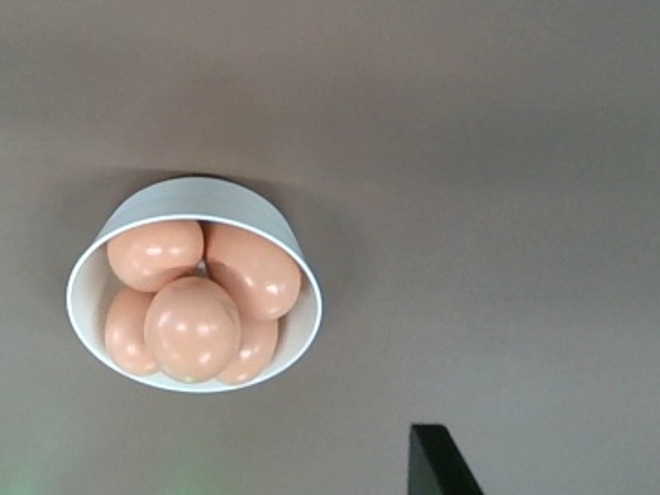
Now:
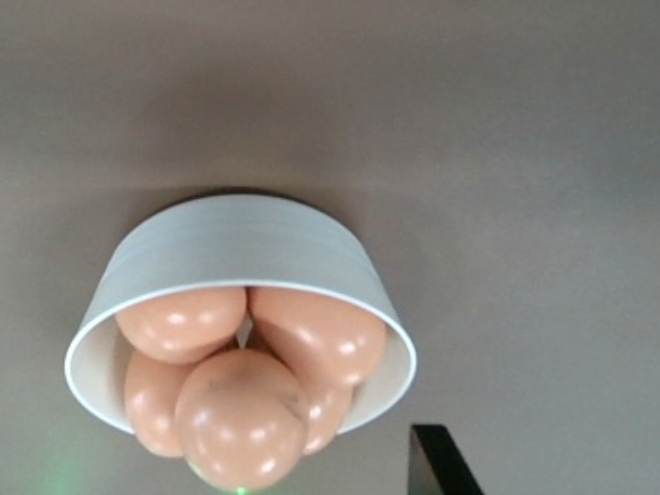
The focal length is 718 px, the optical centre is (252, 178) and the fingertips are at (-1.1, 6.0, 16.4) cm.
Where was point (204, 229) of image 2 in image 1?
[177, 192]
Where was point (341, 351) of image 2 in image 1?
[268, 291]
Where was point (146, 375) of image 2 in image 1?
[125, 307]
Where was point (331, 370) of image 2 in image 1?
[261, 303]
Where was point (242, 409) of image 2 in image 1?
[194, 308]
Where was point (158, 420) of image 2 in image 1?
[129, 347]
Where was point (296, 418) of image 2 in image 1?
[234, 325]
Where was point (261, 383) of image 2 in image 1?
[210, 291]
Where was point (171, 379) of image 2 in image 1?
[143, 305]
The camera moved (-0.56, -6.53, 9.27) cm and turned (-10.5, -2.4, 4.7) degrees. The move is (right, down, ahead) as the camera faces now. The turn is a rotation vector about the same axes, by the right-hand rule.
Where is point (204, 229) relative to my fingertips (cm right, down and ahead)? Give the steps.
In image 1: (177, 192)
Lens distortion: small
Corrected for the turn = (177, 192) rotated by (10.5, 2.4, -4.7) degrees = (203, 65)
Parallax in y = 65 - 229 = -164 px
Pixels from centre = 65 - 178 = -113 px
Depth = (focal length × move down - pixels from centre × move ahead) / parallax = (718 × (-6.53) - (-113) × 9.27) / (-164) = (-4688.54 - (-1047.51)) / (-164) = -3641.03 / (-164) = 22.2 cm
Right of the camera = (x - centre x) × depth / focal length = (204 - 252) × 22.2 / 718 = -1.5 cm
Down from the camera = (y - centre y) × depth / focal length = (229 - 178) × 22.2 / 718 = 1.6 cm
From the fingertips = (right, down, depth) - fingertips = (-1.5, 1.6, 22.2) - (-1.1, 6.0, 16.4) = (-0.4, -4.4, 5.8) cm
Between the fingers? no
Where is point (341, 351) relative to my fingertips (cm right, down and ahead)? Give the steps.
In image 1: (268, 291)
Lens distortion: small
Corrected for the turn = (268, 291) rotated by (10.5, 2.4, -4.7) degrees = (302, 156)
Parallax in y = 156 - 351 = -195 px
Pixels from centre = 156 - 178 = -22 px
Depth = (focal length × move down - pixels from centre × move ahead) / parallax = (718 × (-6.53) - (-22) × 9.27) / (-195) = (-4688.54 - (-203.94)) / (-195) = -4484.6 / (-195) = 23.0 cm
Right of the camera = (x - centre x) × depth / focal length = (341 - 252) × 23.0 / 718 = 2.9 cm
Down from the camera = (y - centre y) × depth / focal length = (351 - 178) × 23.0 / 718 = 5.5 cm
From the fingertips = (right, down, depth) - fingertips = (2.9, 5.5, 23.0) - (-1.1, 6.0, 16.4) = (4.0, -0.5, 6.6) cm
Between the fingers? no
